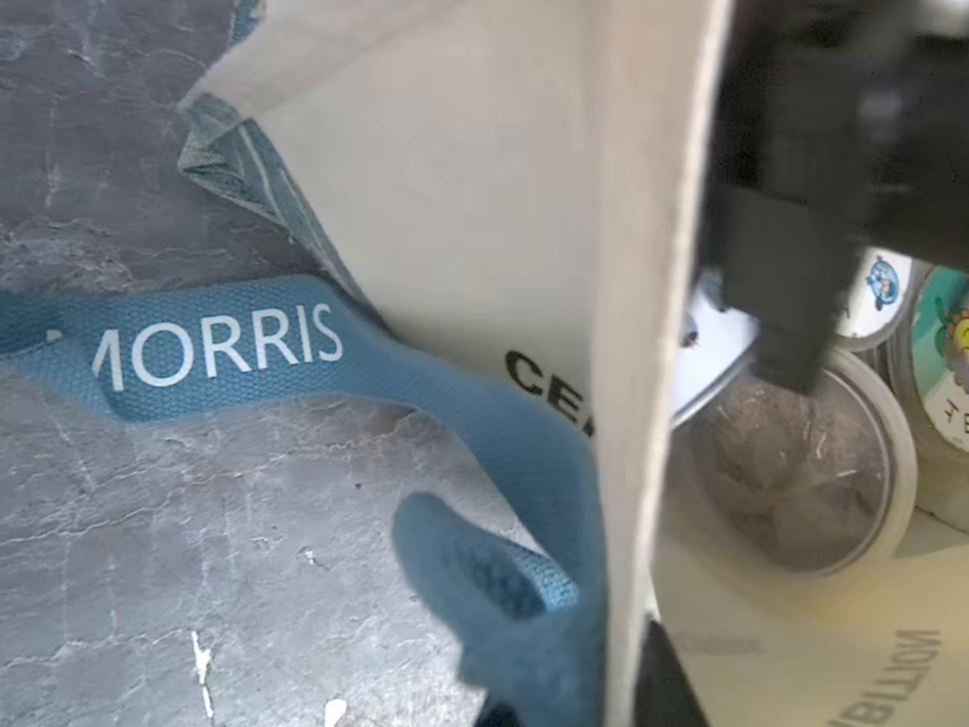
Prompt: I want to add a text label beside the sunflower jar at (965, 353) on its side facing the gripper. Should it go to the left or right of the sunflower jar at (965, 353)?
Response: Left

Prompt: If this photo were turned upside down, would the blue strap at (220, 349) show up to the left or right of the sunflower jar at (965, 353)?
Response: Right

